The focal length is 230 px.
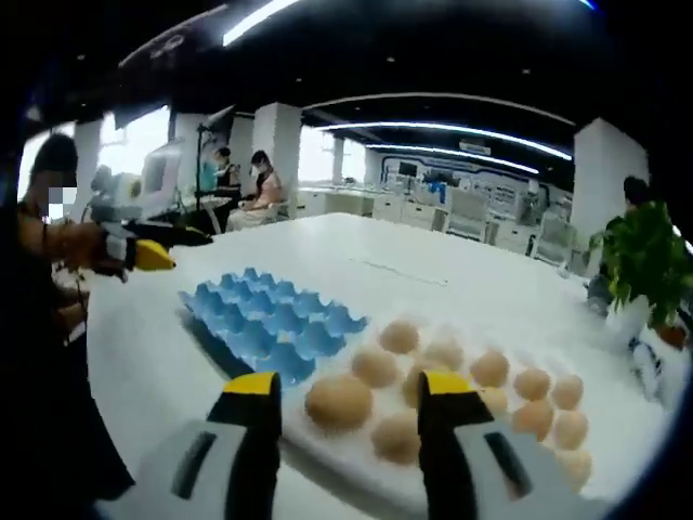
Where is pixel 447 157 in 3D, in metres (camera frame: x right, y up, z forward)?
(3.005, 3.399, 5.938)

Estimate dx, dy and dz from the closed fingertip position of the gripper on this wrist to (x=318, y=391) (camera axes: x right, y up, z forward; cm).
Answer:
(-3.4, -3.7, 2.4)

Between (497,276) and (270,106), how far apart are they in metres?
4.848

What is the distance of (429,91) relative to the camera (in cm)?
273.4

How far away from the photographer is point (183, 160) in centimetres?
319.8

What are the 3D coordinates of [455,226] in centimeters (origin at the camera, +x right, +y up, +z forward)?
(119.7, 47.0, 236.2)

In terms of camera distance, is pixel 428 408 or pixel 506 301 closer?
pixel 428 408

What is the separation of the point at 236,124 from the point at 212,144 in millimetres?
3502

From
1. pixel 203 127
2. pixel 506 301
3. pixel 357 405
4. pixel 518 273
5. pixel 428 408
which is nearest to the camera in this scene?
pixel 428 408

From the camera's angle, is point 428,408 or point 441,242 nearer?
point 428,408

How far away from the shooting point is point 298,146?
4273 millimetres

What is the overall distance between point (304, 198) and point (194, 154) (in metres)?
2.628

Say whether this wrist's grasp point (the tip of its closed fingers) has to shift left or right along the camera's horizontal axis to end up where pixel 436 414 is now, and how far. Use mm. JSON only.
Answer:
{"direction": "right", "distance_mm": 22}

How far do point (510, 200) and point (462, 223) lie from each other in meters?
4.988

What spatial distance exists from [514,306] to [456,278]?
15.7 centimetres

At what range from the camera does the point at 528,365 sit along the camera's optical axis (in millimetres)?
182

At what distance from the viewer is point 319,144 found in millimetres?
5365

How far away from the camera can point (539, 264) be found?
2.268 feet

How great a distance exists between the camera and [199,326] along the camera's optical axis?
258 millimetres

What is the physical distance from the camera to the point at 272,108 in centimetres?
350.3

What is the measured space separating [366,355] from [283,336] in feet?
0.275

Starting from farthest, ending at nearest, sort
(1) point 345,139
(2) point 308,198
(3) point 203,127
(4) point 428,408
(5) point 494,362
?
(1) point 345,139 → (2) point 308,198 → (3) point 203,127 → (5) point 494,362 → (4) point 428,408

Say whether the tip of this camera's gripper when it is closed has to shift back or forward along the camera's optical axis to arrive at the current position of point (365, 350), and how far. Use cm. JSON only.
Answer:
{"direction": "forward", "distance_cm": 7.0}

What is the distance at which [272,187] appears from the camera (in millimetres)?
2180

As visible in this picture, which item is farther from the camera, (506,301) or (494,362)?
(506,301)

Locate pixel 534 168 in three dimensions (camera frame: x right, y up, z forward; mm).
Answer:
(5182, 2807, 4350)

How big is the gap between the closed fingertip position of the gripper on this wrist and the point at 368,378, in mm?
61
